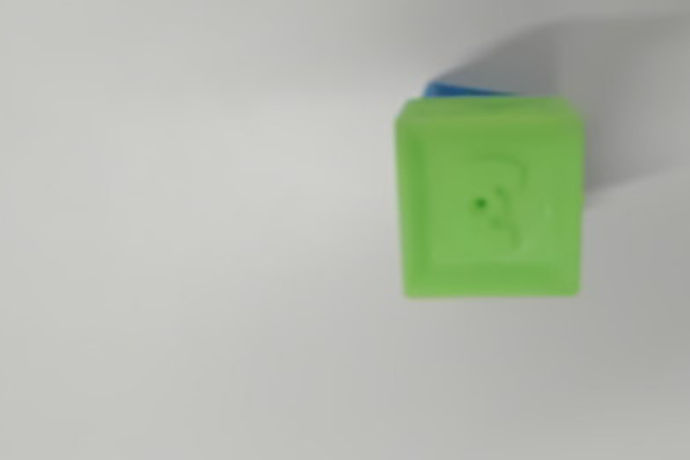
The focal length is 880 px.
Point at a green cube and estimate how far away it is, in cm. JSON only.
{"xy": [488, 166], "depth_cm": 25.9}
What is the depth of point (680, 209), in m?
0.365
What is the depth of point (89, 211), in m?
0.371
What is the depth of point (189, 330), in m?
0.385
